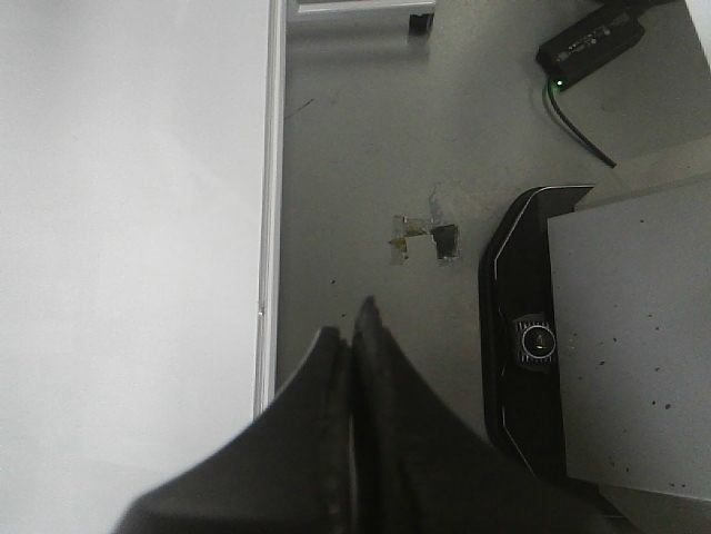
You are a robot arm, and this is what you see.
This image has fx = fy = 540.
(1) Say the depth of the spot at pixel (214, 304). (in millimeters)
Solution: About 356 millimeters
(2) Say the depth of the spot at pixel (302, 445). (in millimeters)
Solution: About 74 millimeters
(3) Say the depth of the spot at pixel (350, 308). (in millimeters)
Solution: About 1032 millimeters
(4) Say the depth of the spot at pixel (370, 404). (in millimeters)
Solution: About 94 millimeters
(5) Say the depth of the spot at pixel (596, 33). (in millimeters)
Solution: About 1097 millimeters
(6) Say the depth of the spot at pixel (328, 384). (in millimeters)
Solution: About 97 millimeters
